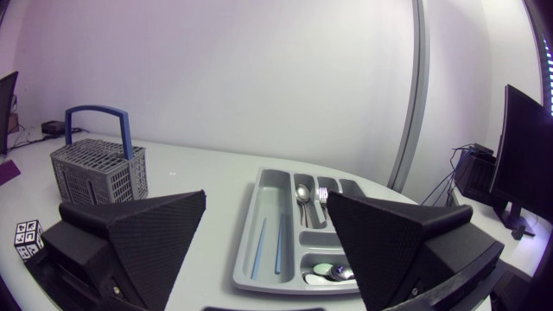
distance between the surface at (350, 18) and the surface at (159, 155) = 96 cm
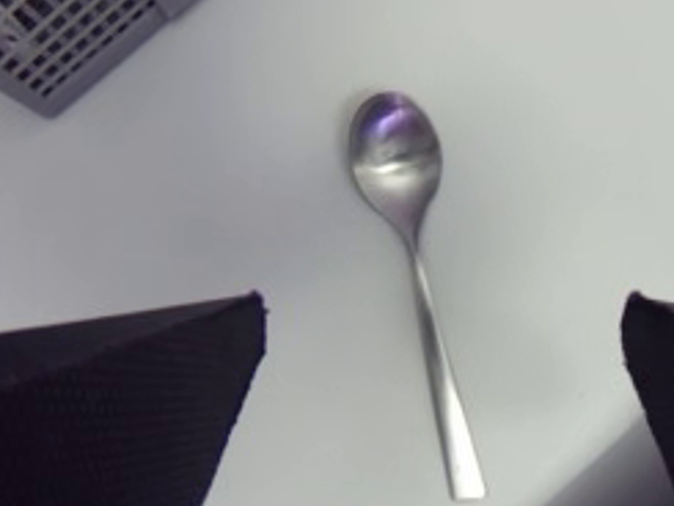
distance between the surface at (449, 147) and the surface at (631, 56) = 7 cm
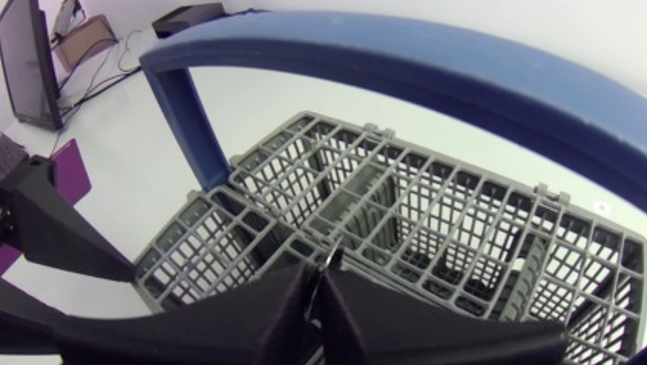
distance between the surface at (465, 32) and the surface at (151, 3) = 149 cm
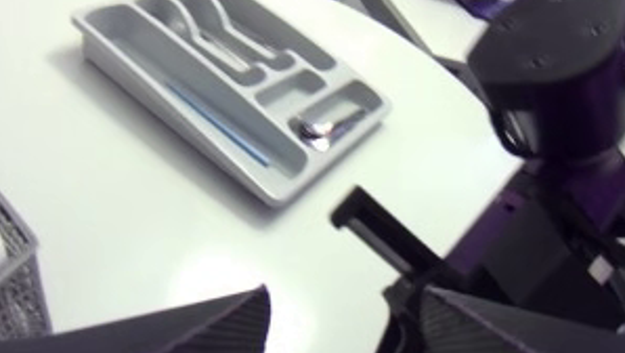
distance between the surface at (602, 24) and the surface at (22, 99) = 55 cm
